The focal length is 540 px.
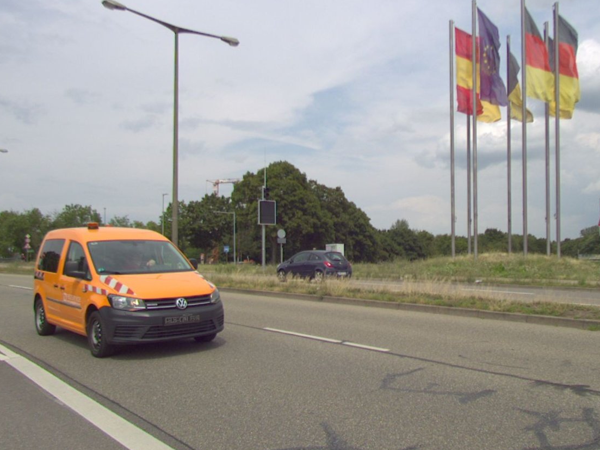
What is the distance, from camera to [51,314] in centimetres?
882

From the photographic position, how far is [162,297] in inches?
333

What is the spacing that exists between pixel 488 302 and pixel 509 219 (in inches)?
1469

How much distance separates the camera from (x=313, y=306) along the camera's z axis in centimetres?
1326

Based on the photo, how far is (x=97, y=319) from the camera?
26.1 ft

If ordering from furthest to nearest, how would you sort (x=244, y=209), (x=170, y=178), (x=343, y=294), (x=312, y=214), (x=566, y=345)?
(x=244, y=209) → (x=312, y=214) → (x=170, y=178) → (x=343, y=294) → (x=566, y=345)

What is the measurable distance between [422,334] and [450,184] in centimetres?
3589

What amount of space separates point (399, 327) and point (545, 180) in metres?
38.3

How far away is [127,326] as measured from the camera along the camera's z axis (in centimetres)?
809

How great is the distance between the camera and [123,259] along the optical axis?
10381 millimetres

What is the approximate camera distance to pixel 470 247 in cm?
4537

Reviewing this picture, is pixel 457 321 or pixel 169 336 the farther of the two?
pixel 457 321

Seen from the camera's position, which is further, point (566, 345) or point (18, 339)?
point (18, 339)

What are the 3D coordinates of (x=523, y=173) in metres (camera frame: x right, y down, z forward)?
(16.03, -3.56, 37.99)

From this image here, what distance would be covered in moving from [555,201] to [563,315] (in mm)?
34044

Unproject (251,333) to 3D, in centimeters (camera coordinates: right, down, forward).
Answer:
(-83, 183, 939)

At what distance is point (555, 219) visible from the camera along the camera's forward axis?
39.4m

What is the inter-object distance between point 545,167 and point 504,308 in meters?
37.3

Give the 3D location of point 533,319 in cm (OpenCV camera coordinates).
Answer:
(405, 159, 910)

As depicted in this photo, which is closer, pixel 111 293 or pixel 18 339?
pixel 111 293

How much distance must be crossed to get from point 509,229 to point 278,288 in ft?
113

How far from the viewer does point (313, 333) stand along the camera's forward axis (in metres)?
9.11

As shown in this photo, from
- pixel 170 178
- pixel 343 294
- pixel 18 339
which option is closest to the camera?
pixel 18 339
